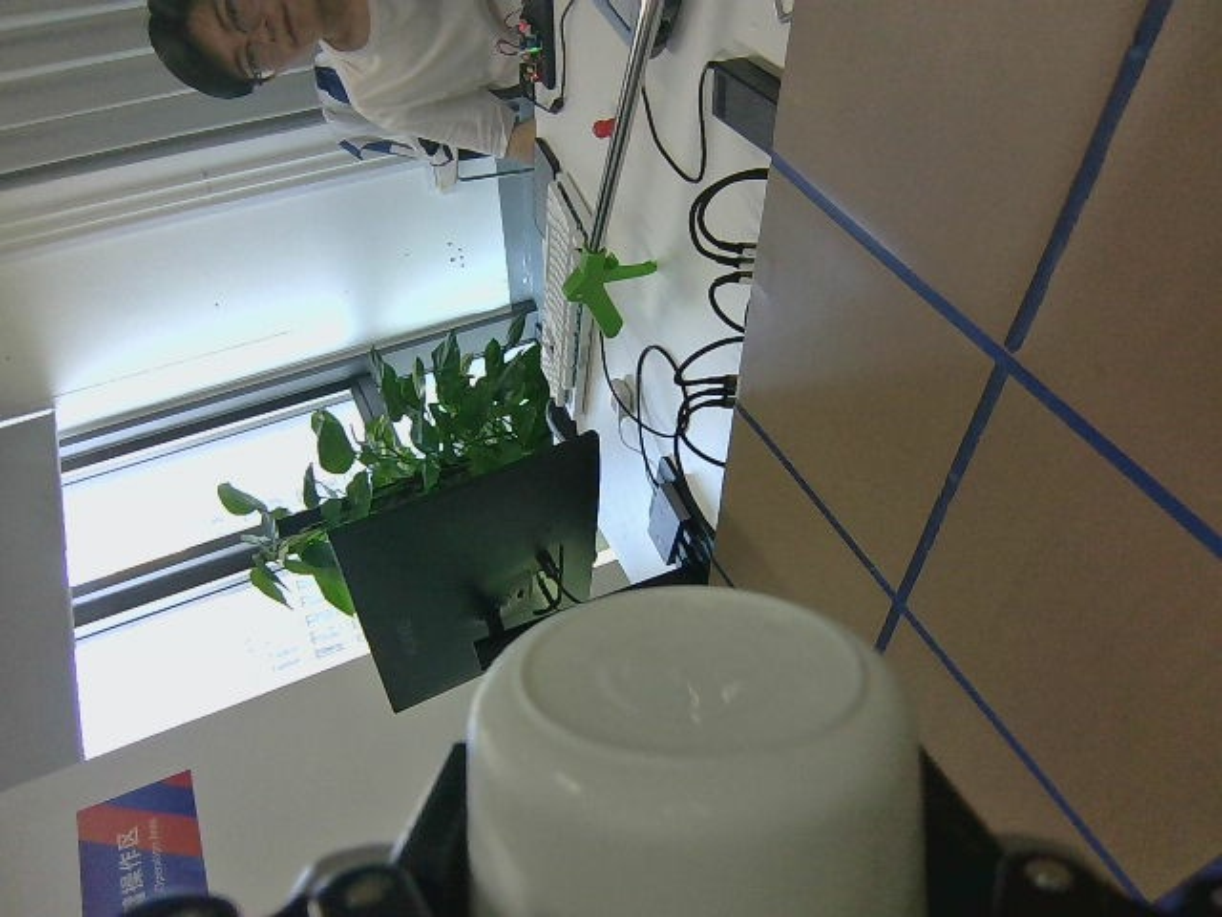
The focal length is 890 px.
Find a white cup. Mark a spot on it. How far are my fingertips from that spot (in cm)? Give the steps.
Where the fingertips would meet: pixel (680, 778), depth ~ 16.0 cm
White cup: pixel (690, 749), depth ~ 9.6 cm
Forward = object depth - fingertip depth = 9.6 - 16.0 = -6.4 cm
Right of the fingertips ~ -0.4 cm
Down from the fingertips ~ -2.6 cm
Total distance = sqrt(forward**2 + right**2 + down**2) = sqrt((-6.4)**2 + (-0.4)**2 + (-2.6)**2) = 6.9 cm
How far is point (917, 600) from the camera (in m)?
0.639
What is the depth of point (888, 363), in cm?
58.1
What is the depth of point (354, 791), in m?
2.390
